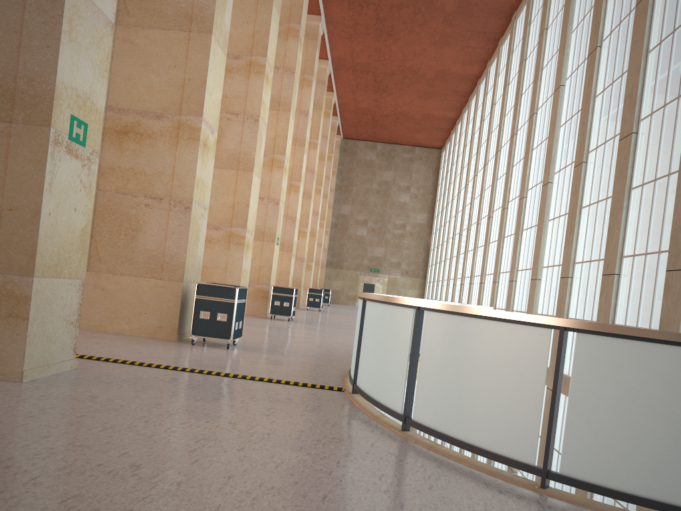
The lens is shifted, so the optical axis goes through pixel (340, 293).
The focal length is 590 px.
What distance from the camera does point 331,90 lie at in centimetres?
4692

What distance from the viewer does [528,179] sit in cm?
2444

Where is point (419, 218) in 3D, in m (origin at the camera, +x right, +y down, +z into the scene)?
(8.30, -7.89, 61.47)

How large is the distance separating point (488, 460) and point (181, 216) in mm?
17223

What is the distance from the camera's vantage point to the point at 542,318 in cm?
611

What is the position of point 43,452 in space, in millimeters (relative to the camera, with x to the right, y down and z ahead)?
(-2712, 1443, 5375)

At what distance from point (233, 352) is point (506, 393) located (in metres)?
8.60

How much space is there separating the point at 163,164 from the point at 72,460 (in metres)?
10.7

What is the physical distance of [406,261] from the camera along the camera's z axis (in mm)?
61547

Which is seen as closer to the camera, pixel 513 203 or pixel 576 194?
pixel 576 194

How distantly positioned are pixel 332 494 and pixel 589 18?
19.4 metres

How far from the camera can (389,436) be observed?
24.7 ft

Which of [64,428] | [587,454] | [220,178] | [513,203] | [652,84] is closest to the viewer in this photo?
[587,454]

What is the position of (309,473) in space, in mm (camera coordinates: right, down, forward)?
(-298, 1728, 5673)

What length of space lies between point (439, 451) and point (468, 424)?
0.51 metres

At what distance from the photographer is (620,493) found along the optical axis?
5.56 metres

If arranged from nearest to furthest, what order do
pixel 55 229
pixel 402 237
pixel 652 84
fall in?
pixel 55 229 → pixel 652 84 → pixel 402 237

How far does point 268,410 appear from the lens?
8.15 meters

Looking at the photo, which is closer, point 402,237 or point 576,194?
point 576,194

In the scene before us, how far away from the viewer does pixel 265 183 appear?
27844 millimetres

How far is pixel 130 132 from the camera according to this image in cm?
1472

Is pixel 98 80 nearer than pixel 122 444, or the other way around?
pixel 122 444

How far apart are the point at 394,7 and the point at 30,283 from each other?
2953 centimetres
